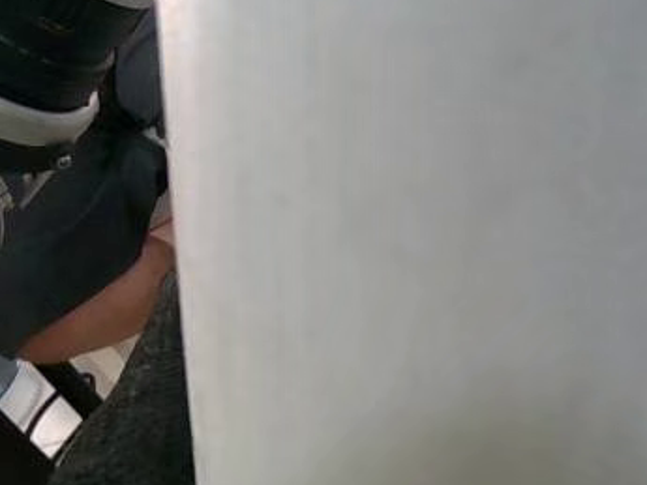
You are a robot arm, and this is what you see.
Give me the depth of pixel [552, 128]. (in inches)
2.1 in
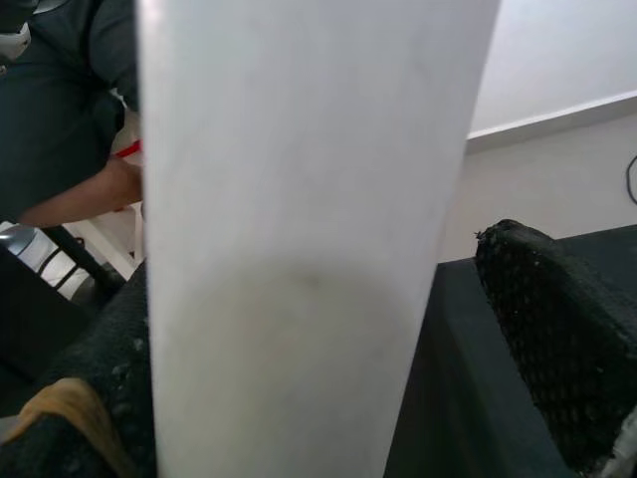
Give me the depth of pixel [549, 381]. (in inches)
2.7 in
